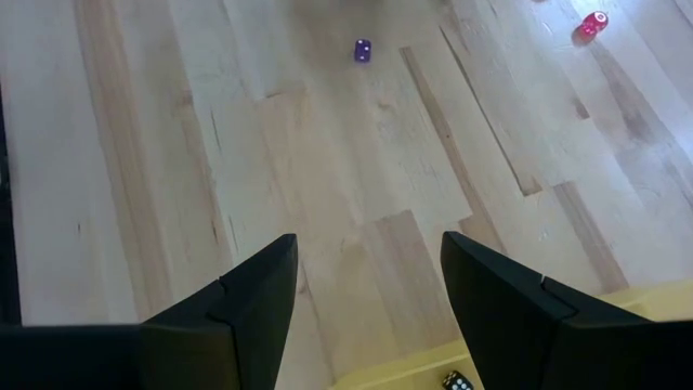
**Question:** Tell me how far into the scene pixel (28,186) sits, measured from the camera. (in inches) Format: JSON
**Answer:** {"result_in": 10.2}

**Question:** Given 30 inches, is pixel (293,183) nearer the camera than that? Format: JSON
**Answer:** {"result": true}

**Question:** What's the camera's distance to pixel (116,295) (inches)? Format: JSON
**Answer:** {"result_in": 9.4}

**Question:** What depth would a depth sensor at the camera report for pixel (267,90) (inches)? Format: JSON
**Answer:** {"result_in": 11.4}

**Question:** Which is farther out, pixel (178,74) or pixel (331,295)? Format: JSON
**Answer:** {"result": "pixel (178,74)"}

**Question:** How far away from the viewer does pixel (558,109) sit (inches)? Format: JSON
**Answer:** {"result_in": 11.6}

**Question:** How far apart are pixel (267,90) and pixel (293,183) in real space, point to point (inches)? Format: JSON
**Answer:** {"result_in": 3.3}

